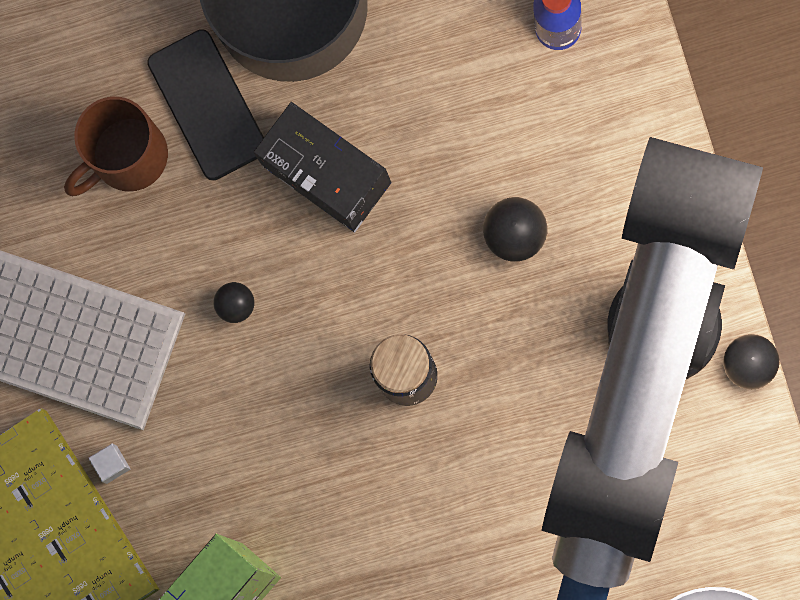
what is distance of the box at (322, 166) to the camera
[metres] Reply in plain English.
Depth: 2.63 m.
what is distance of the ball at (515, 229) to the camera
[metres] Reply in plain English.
Depth: 2.62 m.
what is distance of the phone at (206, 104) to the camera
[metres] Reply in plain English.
Depth: 2.72 m.
